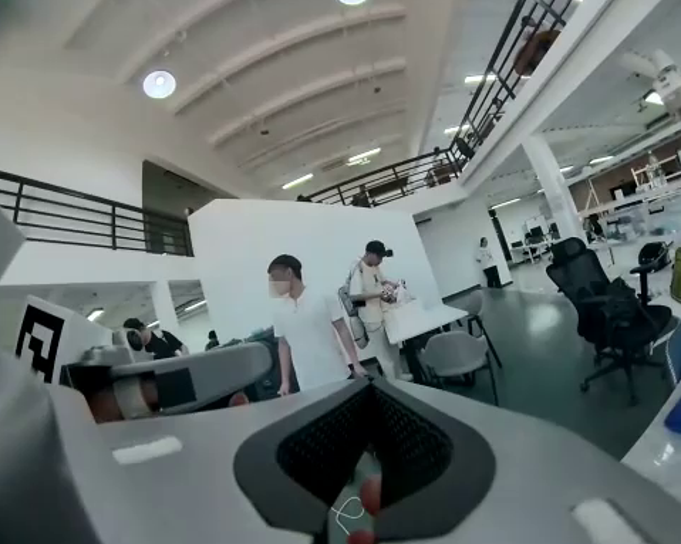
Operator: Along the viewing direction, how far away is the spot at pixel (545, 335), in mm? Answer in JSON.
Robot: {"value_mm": 1639}
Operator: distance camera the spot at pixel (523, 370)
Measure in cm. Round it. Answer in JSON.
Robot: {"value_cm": 137}
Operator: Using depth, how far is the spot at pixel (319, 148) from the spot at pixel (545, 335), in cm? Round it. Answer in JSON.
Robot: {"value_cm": 724}
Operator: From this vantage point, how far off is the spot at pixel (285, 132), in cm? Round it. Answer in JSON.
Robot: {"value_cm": 536}
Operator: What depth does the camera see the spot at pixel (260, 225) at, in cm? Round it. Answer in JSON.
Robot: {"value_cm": 337}
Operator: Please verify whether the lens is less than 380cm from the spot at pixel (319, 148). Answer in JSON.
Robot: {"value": false}
